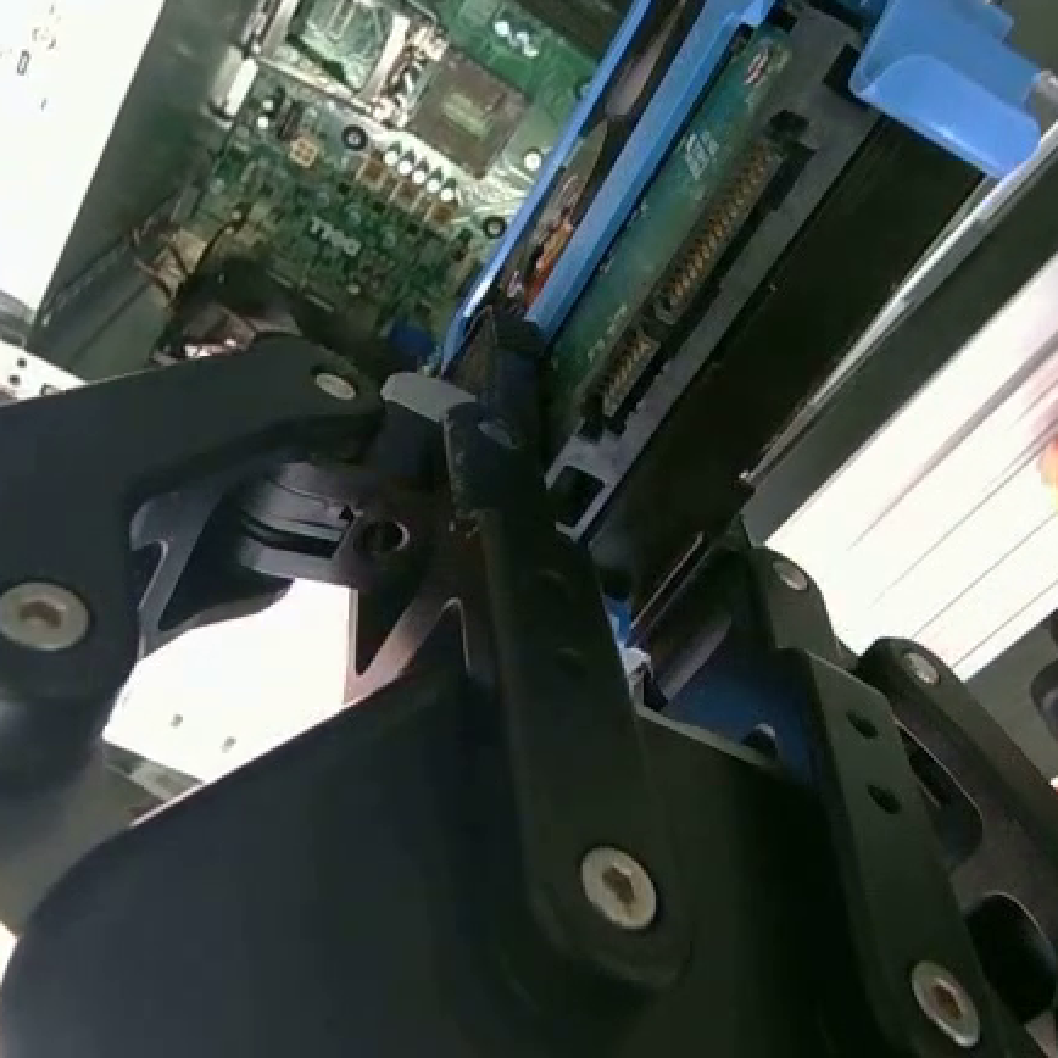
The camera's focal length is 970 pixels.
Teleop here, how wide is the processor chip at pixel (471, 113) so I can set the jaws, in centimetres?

~4.0 cm.

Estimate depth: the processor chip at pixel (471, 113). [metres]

~0.425 m.

